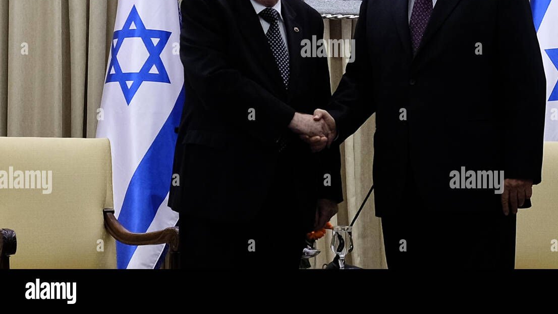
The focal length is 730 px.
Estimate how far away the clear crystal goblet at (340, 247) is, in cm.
311.7
